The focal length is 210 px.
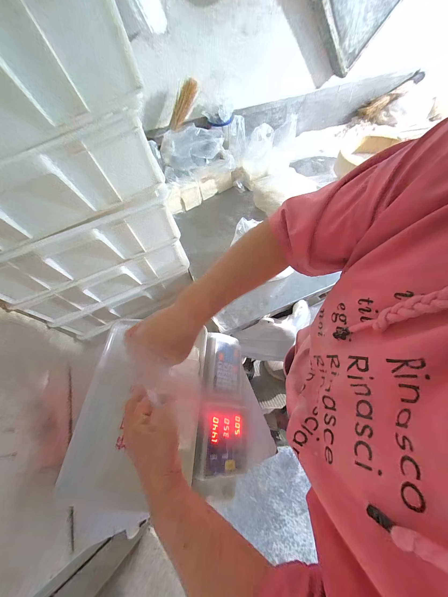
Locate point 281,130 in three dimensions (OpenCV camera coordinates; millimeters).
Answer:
(228, -672, 850)

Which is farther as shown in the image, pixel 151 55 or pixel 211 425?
pixel 151 55

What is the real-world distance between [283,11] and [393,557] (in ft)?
3.992

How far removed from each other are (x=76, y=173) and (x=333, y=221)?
37.6 cm

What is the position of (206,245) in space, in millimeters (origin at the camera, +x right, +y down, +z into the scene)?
(-65, -196, 785)

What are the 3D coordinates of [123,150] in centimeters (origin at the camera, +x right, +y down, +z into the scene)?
(-15.6, -22.9, 32.9)

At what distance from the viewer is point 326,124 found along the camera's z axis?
1.184m

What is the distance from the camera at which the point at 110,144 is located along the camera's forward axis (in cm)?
31.5

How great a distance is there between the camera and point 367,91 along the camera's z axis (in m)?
1.084

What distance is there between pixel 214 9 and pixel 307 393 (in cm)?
97.0

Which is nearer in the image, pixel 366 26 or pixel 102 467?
pixel 102 467

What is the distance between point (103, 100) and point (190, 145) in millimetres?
507

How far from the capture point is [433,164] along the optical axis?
0.516 ft

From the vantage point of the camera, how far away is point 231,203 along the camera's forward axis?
3.112 ft

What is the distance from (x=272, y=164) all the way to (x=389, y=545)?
1.078 metres

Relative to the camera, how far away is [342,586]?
17.9 cm

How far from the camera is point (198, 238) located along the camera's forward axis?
795mm

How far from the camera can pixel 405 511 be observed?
140mm

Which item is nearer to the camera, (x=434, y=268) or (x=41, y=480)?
(x=434, y=268)

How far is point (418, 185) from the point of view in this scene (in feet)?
0.535

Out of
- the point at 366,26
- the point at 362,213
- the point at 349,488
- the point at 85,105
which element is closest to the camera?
the point at 349,488

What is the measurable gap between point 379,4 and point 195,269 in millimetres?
1314

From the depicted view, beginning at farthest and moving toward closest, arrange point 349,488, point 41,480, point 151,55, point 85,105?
point 151,55 > point 41,480 > point 85,105 > point 349,488
